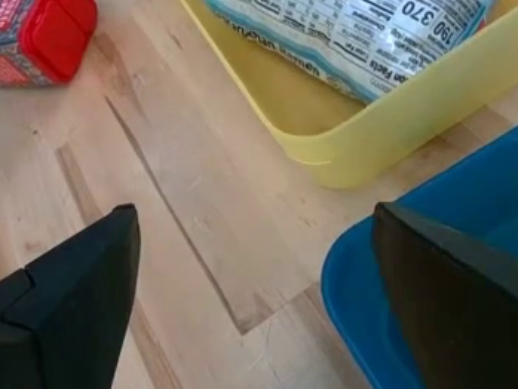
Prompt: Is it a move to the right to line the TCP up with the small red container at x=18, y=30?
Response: no

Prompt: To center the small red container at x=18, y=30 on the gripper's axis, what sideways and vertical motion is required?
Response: left 0.130 meters and up 0.021 meters

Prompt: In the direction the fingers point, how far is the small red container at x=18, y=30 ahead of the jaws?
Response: 0.193 meters

